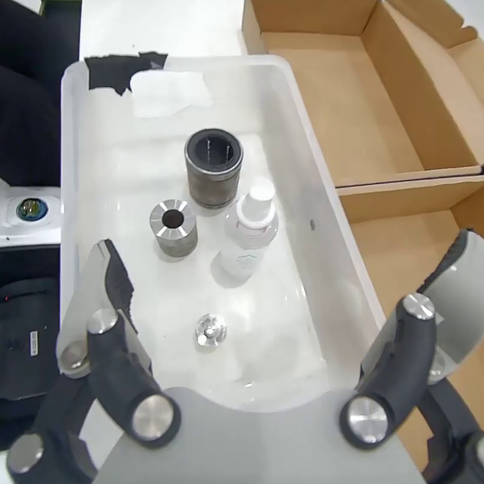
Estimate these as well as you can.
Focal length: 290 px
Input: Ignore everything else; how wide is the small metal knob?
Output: about 2.6 cm
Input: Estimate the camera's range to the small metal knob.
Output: about 24.7 cm
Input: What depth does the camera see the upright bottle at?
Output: about 19.6 cm
